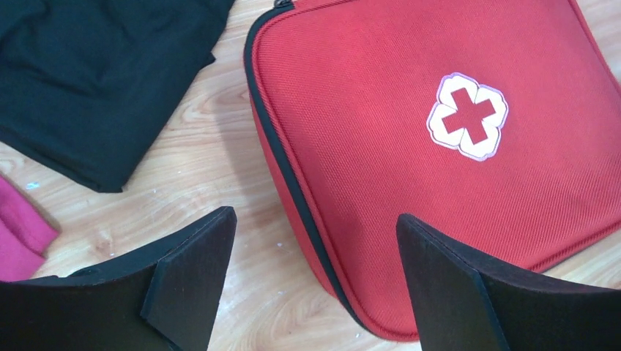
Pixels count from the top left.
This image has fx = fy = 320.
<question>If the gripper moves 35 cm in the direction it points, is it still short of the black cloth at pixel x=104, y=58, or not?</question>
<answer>no</answer>
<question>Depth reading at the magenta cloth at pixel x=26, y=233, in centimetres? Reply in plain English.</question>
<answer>I'd say 23.6 cm.</answer>
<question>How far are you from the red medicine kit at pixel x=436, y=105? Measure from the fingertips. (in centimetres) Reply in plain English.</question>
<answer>12.2 cm, roughly.</answer>
